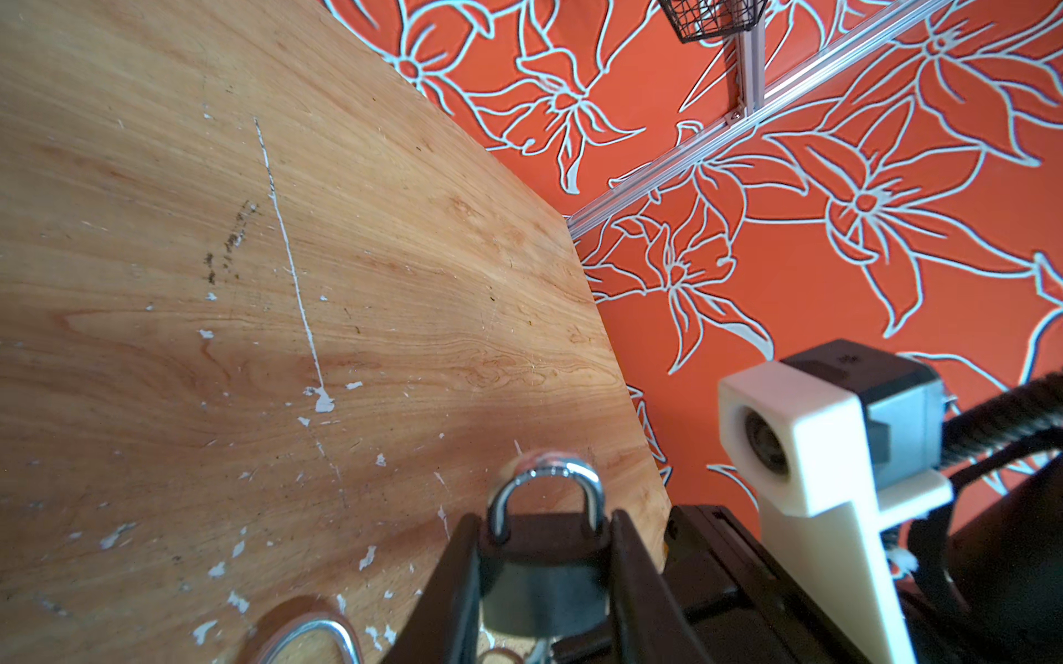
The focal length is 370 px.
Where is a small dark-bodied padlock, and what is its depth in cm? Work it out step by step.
Location: (544, 554)
Endpoints: (479, 545), (609, 545)
Apparent span = 609 − 479 = 130 px
True span ≈ 2.8 cm
Distance = focal length × true span ÷ apparent span = 370 × 2.8 ÷ 130 = 8.0 cm
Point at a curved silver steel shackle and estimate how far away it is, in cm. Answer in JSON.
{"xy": [540, 464], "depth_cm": 7.8}
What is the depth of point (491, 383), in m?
0.331
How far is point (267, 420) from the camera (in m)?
0.172
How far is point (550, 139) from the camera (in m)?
0.619
